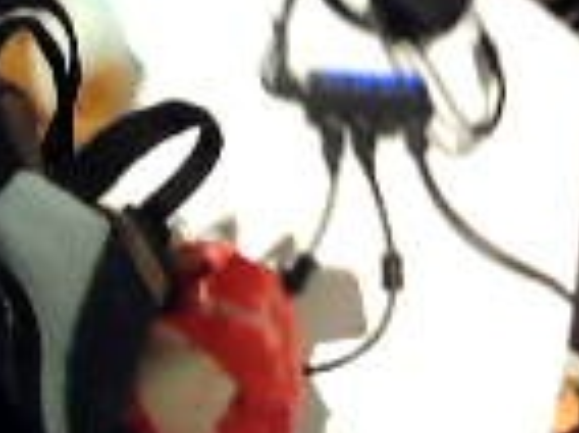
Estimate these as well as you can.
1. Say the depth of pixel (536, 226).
approx. 22.4 cm
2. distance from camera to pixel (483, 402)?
approx. 19.6 cm
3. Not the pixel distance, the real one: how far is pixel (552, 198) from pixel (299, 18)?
approx. 28.3 cm
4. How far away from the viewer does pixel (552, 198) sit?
approx. 22.8 cm
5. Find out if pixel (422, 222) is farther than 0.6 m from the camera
no
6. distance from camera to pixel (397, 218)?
approx. 22.9 cm
